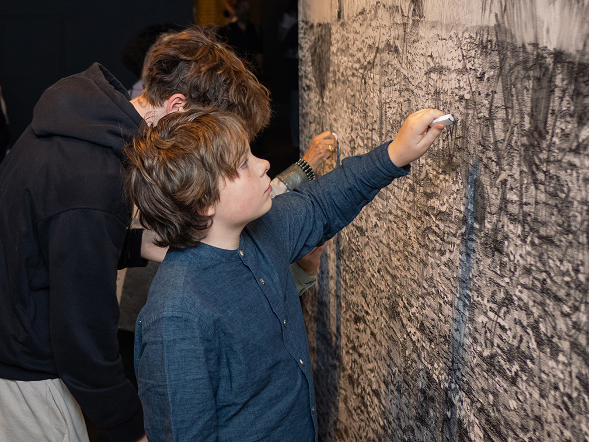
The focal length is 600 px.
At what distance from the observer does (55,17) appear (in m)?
5.53

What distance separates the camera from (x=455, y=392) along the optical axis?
106 cm

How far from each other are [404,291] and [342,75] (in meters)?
0.75

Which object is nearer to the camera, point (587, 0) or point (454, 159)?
point (587, 0)

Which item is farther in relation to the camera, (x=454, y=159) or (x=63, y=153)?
(x=63, y=153)

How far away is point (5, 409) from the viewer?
141 cm

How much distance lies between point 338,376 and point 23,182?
3.83 ft

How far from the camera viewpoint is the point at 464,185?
0.99 meters

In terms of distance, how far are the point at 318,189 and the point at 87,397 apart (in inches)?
26.6

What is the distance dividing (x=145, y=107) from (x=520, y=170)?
0.93m

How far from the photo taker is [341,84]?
5.87ft

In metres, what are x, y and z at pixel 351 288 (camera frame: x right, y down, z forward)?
(0.17, 0.20, 1.77)

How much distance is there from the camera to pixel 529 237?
805 mm

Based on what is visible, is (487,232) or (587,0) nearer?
(587,0)

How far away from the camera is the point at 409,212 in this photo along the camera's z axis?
1.27m

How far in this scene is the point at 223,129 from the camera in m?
1.10

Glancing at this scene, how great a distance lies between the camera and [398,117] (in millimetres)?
1297

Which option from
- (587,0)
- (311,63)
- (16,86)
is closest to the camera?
(587,0)

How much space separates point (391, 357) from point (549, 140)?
0.79 meters

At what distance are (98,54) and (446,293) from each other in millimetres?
5361

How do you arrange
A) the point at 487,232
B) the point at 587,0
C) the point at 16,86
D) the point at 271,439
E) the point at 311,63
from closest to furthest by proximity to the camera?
the point at 587,0 → the point at 487,232 → the point at 271,439 → the point at 311,63 → the point at 16,86

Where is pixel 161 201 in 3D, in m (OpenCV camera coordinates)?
(-0.25, -0.04, 1.10)

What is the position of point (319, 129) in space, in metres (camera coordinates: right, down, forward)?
(0.09, -0.33, 2.16)
